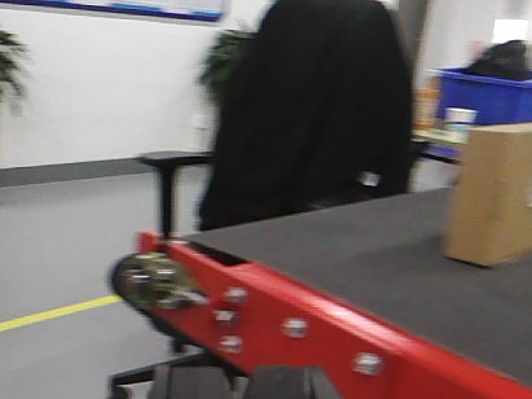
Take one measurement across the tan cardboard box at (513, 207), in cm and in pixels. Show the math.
Actual span ≈ 17.2 cm
Opposite edges: (505, 260), (527, 124)
Span in pixels = √((527 - 505)² + (260 - 124)²) = 138 px
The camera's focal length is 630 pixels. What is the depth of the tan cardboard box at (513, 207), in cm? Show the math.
Depth = focal length × actual span / span in pixels = 630 × 17.2 / 138 = 78.5 cm
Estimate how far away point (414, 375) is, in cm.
51.5
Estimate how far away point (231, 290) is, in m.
0.68
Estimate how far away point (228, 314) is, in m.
0.68
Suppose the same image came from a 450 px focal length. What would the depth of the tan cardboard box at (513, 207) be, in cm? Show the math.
Depth = focal length × actual span / span in pixels = 450 × 17.2 / 138 = 56.1 cm
